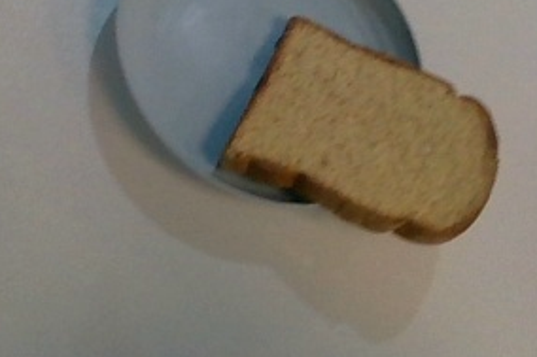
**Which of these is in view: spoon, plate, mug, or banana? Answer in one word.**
Plate

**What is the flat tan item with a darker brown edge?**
It is a slice of bread.

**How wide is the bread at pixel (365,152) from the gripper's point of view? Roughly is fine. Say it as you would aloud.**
fourteen centimetres

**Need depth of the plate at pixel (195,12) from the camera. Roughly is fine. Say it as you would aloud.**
forty-seven centimetres

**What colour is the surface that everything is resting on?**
The surface is a greyish off-white.

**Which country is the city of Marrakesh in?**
Morocco

